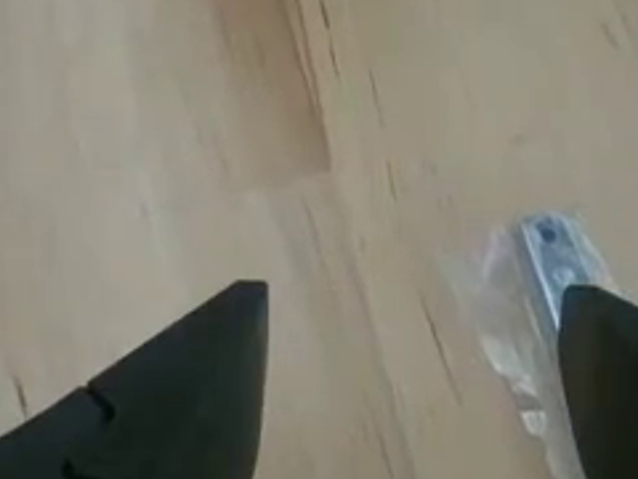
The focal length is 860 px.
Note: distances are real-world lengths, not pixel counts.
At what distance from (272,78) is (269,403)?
0.085 m

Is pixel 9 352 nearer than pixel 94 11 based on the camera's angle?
Yes

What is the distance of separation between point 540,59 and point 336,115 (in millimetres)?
60

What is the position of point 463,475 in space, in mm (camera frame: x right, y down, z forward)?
(34, 55, 207)

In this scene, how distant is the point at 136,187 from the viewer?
0.225 meters

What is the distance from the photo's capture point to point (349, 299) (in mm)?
218

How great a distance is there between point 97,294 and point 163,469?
158 mm

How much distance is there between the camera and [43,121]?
22.9 centimetres

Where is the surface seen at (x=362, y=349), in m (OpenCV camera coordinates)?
(0.011, 0.027, 0.214)

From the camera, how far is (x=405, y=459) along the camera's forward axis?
0.681 feet

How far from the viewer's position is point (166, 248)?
8.69 inches

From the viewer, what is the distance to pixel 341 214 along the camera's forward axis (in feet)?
0.733

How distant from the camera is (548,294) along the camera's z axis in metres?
0.213

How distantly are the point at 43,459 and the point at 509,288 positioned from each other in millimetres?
169

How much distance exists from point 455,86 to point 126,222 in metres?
0.095

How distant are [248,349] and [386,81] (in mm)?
155

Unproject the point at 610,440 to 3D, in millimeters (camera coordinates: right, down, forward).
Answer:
(30, 21, 91)

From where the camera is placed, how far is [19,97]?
23.1 centimetres

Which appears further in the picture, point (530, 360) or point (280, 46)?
point (280, 46)

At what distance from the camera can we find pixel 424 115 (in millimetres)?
231
